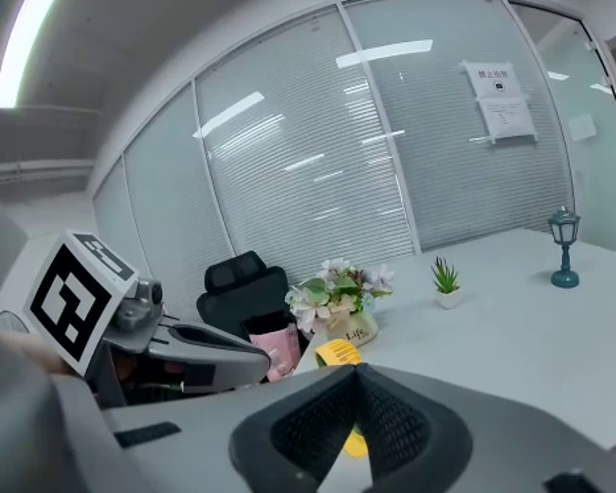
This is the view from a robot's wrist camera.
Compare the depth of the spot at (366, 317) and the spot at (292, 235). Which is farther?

the spot at (292, 235)

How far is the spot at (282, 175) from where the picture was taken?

1122 mm

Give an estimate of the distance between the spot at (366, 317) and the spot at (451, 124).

1057 mm

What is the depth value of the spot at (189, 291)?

1536 mm

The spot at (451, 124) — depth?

777 mm

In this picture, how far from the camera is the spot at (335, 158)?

1009 mm

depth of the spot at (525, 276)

337 mm

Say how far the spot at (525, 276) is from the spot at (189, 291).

1981 mm

